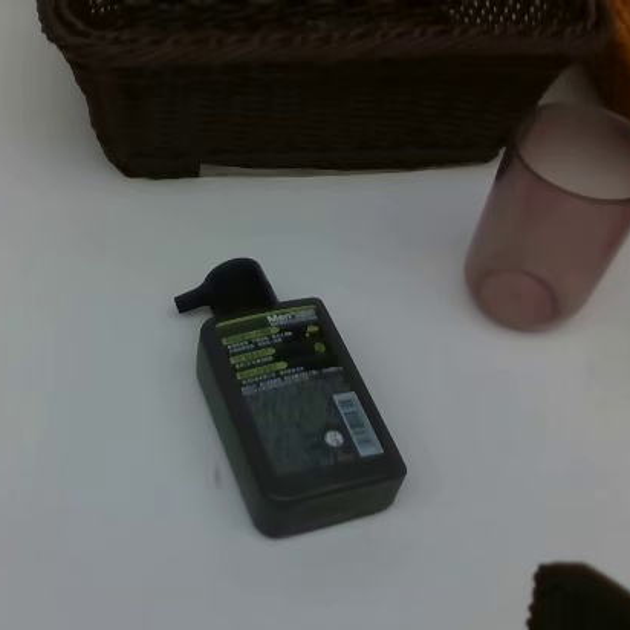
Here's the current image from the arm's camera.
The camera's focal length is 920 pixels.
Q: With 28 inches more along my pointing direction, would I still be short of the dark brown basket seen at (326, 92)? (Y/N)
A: N.
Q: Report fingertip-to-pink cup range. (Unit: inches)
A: 13.4 inches from the fingertips.
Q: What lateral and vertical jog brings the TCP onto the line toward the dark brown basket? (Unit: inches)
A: Just 2.3 inches to the right and 0.7 inches up.
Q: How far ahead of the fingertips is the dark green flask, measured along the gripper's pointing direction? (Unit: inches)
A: The dark green flask: 10.0 inches.
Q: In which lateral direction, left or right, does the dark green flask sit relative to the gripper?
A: The answer is right.
